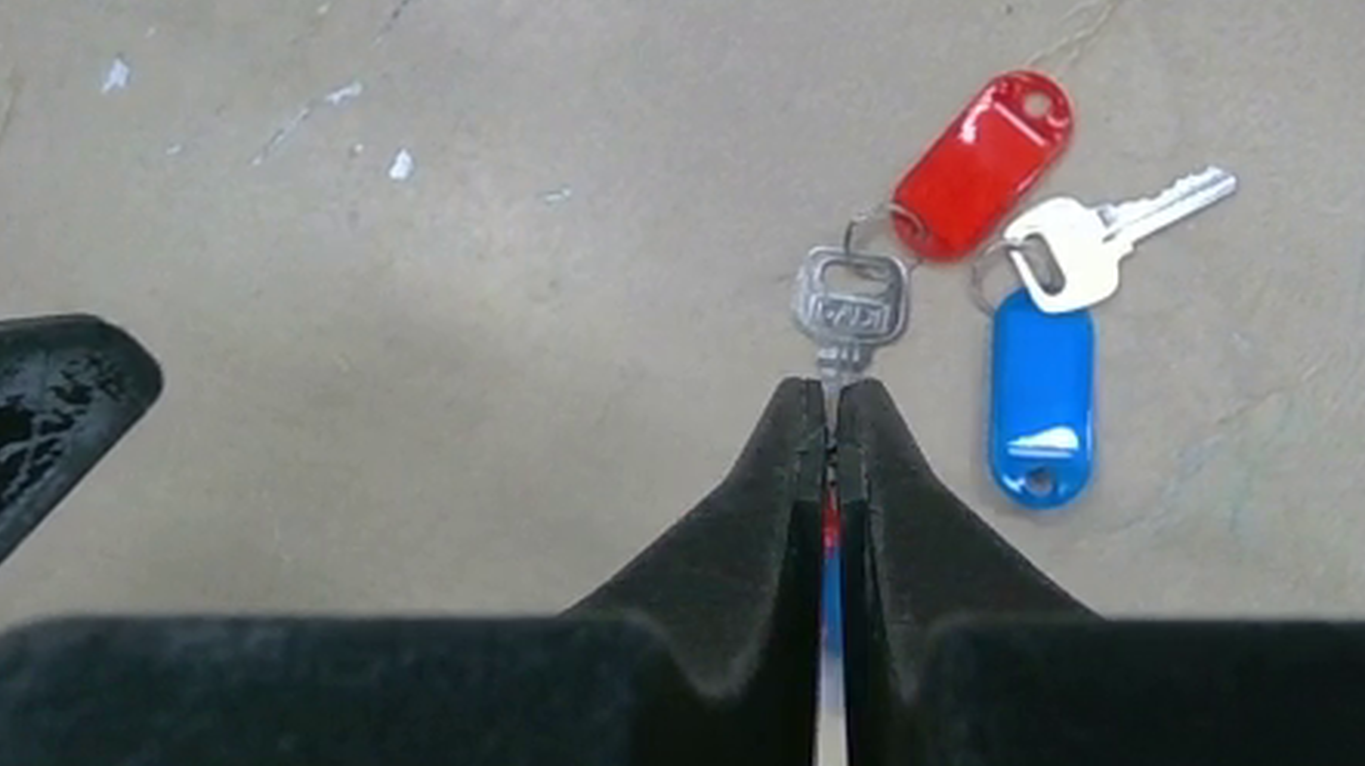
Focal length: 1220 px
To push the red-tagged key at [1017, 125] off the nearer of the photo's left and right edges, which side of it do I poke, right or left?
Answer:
left
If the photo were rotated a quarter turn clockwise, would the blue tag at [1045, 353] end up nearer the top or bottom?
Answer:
bottom
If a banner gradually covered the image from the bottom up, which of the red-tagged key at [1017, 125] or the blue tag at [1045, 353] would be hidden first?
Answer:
the blue tag
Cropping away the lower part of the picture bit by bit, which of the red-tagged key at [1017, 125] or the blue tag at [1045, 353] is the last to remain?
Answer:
the red-tagged key
